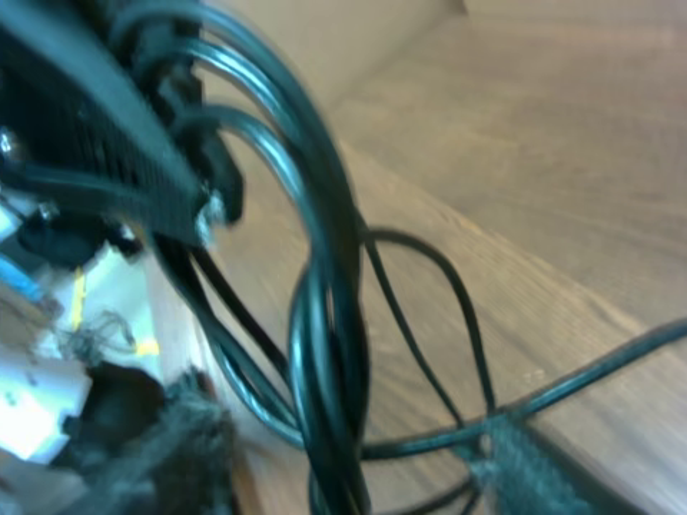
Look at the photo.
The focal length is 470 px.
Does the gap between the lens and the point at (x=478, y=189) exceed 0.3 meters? yes
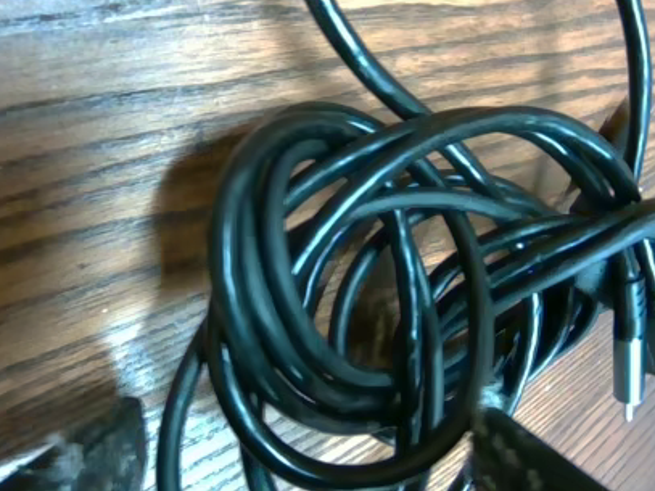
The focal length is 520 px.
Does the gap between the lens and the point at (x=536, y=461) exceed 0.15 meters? no
